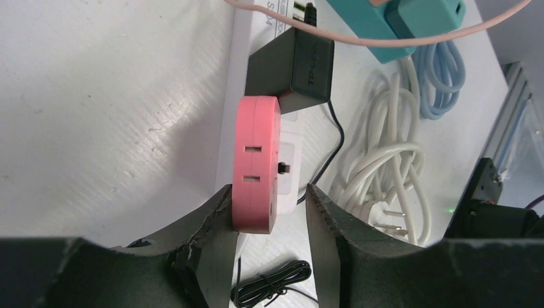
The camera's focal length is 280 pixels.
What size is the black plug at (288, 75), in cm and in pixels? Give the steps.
Actual span ≈ 4.4 cm
Opposite edges: (285, 112), (294, 28)
Apparent span = √((294 − 285)² + (112 − 28)²) = 84 px
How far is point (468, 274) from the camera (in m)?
0.031
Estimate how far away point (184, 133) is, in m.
0.179
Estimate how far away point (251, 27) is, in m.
0.170
